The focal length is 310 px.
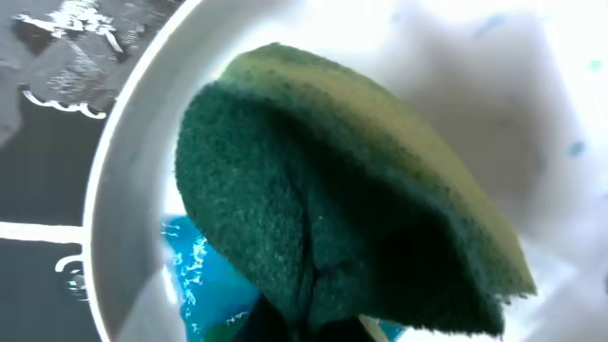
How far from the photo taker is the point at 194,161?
0.08 meters

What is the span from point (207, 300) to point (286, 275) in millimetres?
41

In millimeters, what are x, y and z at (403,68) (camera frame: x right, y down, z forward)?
(29, -30, 89)

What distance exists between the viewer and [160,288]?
9.8 cm

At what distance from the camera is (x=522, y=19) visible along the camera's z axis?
8.6cm

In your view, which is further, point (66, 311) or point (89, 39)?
point (66, 311)

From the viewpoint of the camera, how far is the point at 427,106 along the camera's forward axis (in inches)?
3.70

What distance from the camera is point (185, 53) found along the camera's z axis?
77 millimetres

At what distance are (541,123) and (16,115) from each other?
0.15 meters

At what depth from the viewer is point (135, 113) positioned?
0.08 m

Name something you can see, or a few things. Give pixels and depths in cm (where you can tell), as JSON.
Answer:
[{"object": "plate", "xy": [124, 190], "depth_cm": 8.6}, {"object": "green-and-yellow sponge", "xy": [343, 199]}]

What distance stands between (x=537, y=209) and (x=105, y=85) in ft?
0.47

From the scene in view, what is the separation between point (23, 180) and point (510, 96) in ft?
0.48

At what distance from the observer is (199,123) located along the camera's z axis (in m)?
0.08

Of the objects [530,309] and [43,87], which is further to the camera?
[530,309]

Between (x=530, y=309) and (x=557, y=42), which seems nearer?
(x=557, y=42)

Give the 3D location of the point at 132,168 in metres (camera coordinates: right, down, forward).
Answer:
(-0.048, -0.001, 0.085)

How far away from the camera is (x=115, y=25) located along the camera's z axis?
0.07m
